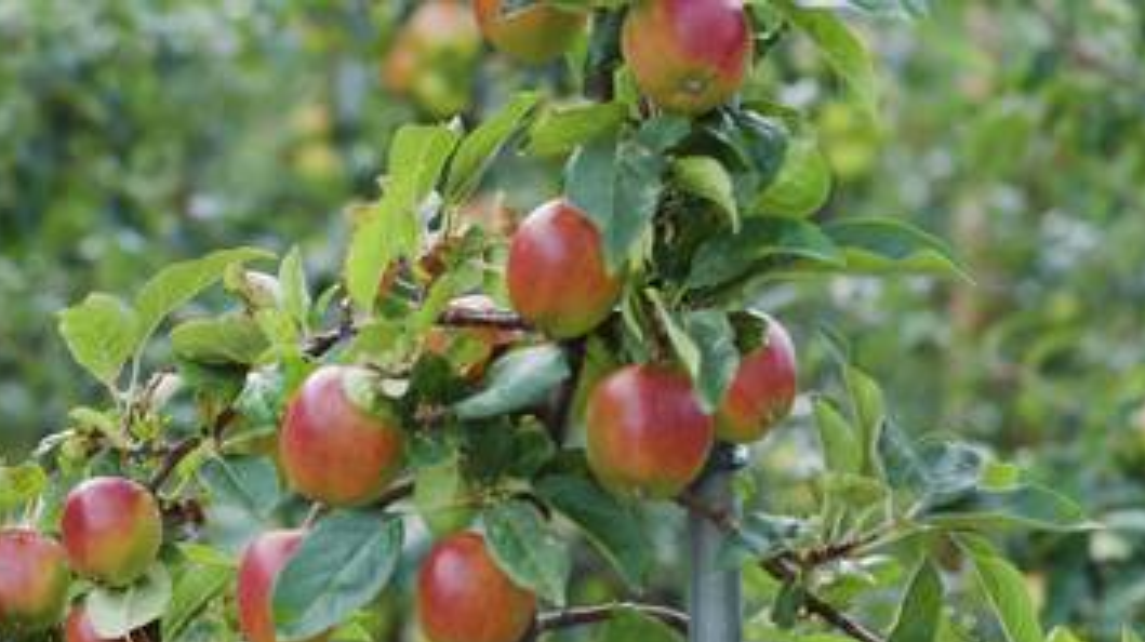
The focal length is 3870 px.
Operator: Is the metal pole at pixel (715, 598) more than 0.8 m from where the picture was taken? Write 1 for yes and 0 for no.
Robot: 1
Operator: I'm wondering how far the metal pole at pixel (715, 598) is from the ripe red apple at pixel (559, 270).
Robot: 0.20 m
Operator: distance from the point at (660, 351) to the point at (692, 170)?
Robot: 0.10 m
